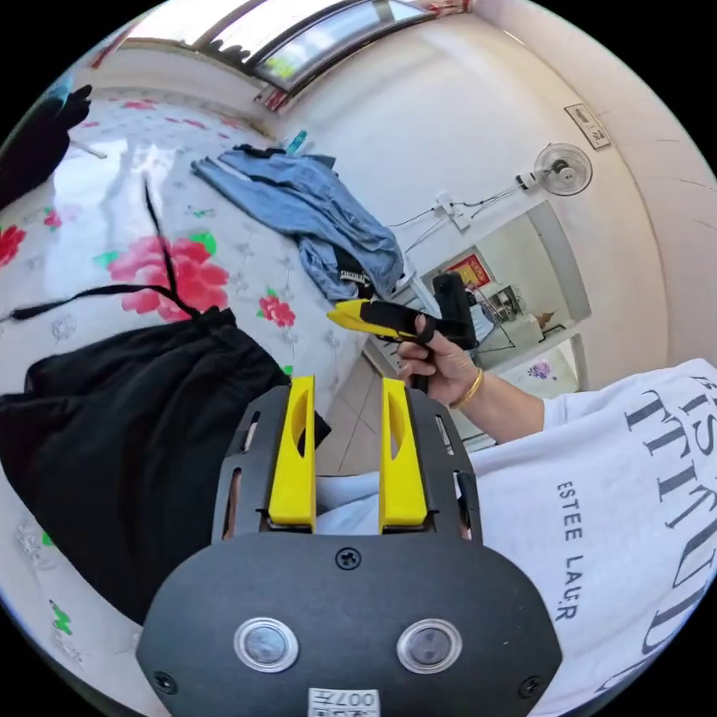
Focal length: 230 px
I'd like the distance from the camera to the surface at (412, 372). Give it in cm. It's 26.5 cm away.
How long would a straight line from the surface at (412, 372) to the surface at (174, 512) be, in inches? Around 11.2 in.
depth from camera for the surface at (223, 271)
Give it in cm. 34.2 cm, roughly.
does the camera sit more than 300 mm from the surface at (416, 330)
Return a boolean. false
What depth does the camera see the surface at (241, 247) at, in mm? I'd estimate 409 mm.
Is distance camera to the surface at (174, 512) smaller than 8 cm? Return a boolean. false
